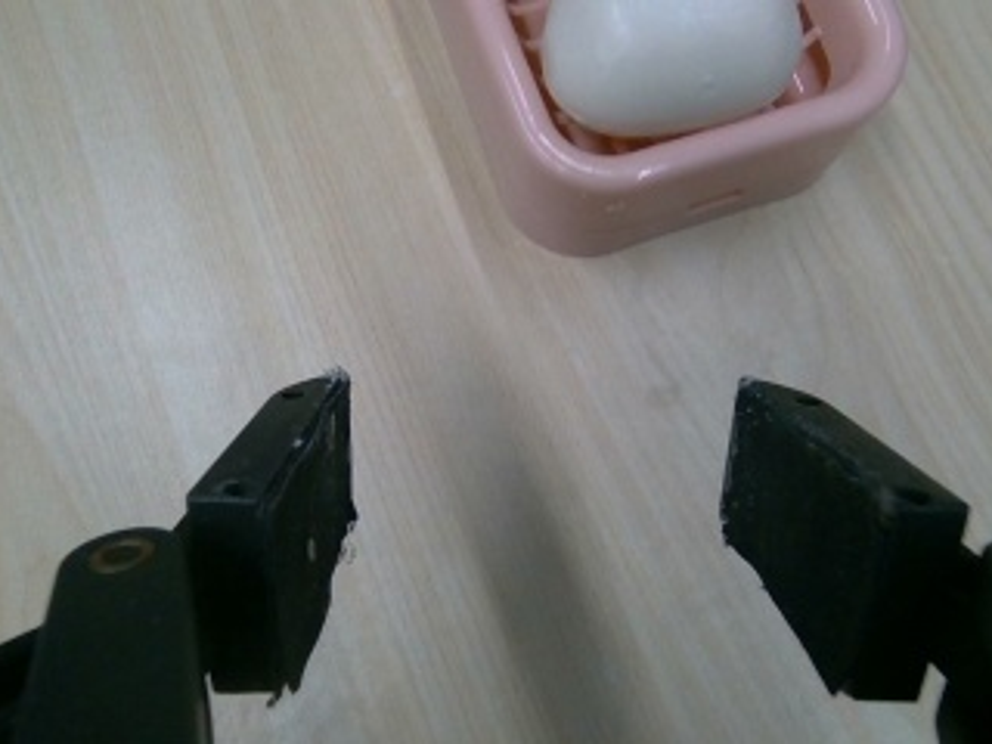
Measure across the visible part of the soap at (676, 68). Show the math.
Real size ≈ 4.8 cm
Opposite edges: (544, 68), (792, 68)
Size in the image = 792 − 544 = 248 px
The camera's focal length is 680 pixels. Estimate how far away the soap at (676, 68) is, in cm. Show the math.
Distance from the camera = focal length × real size ÷ size in the image = 680 × 4.8 ÷ 248 = 13.2 cm
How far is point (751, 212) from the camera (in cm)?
16.4
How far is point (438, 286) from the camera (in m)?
0.161
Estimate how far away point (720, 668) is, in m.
0.146
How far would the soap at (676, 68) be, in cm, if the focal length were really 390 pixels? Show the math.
Distance from the camera = focal length × real size ÷ size in the image = 390 × 4.8 ÷ 248 = 7.5 cm
